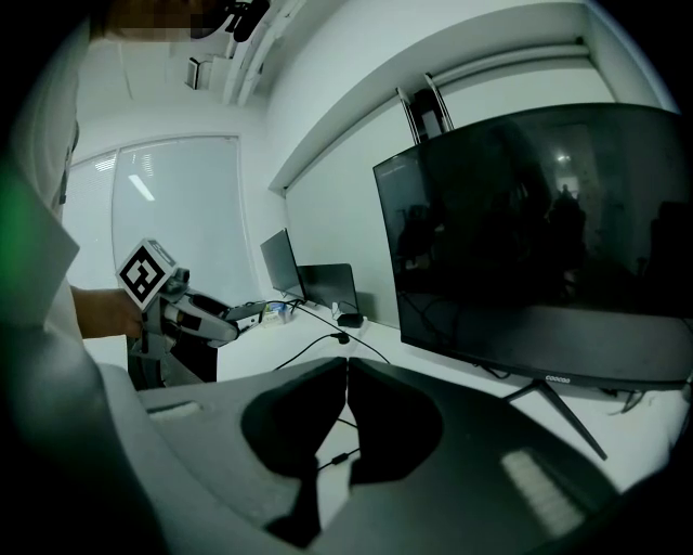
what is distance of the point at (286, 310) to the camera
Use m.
0.811 metres from the camera.
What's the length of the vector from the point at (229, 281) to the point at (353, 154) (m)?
Roughly 1.373 metres.
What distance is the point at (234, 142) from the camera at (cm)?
113.9 centimetres.
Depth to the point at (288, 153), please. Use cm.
The point at (288, 153) sits about 96.9 centimetres away.
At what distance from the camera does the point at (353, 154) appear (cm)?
About 75.5 centimetres.
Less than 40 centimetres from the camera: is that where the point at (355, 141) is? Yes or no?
no
